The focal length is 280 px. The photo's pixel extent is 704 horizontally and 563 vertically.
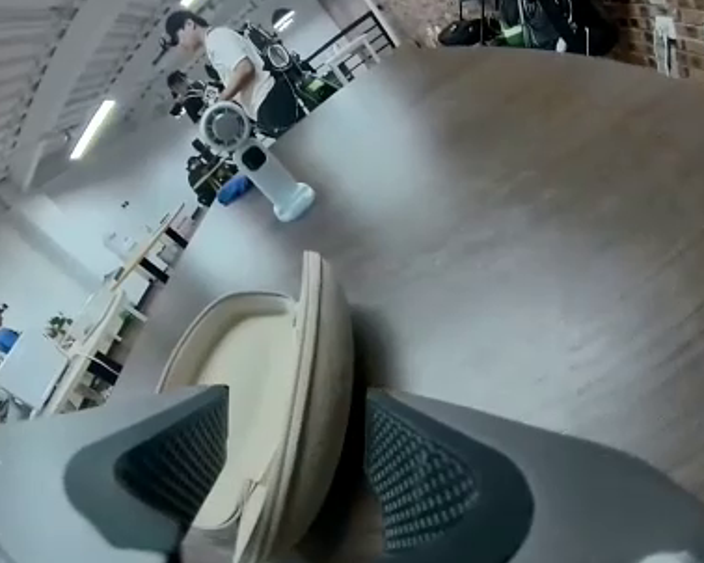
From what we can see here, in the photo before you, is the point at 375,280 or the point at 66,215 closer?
the point at 375,280

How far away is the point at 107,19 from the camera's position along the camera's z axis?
1446 millimetres

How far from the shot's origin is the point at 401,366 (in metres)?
0.160

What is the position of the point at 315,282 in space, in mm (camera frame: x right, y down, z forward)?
(-18, 1, 142)

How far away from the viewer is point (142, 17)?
2157 mm

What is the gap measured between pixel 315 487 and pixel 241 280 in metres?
0.284

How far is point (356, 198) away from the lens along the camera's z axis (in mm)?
304

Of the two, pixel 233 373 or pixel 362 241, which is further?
pixel 362 241

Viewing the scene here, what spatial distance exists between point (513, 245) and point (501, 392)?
0.284 feet

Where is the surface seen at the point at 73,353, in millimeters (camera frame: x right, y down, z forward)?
(-1247, 371, 901)

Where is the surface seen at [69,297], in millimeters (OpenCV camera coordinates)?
(-3885, 326, 2756)

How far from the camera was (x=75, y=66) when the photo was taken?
1638mm

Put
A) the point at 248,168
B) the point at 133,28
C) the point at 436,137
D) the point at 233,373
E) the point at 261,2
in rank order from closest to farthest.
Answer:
the point at 233,373 → the point at 436,137 → the point at 248,168 → the point at 133,28 → the point at 261,2

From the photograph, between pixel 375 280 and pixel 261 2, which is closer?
pixel 375 280

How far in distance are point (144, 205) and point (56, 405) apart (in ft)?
15.375

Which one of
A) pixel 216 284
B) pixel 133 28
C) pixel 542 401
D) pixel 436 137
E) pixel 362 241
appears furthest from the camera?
pixel 133 28

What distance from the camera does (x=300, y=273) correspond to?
0.276 m

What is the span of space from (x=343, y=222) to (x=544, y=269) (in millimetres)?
192

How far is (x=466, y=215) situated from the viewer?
199 mm

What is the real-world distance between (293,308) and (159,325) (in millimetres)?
363

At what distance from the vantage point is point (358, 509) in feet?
0.388

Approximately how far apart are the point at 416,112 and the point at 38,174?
5480 mm

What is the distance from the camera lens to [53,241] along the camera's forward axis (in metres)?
2.651
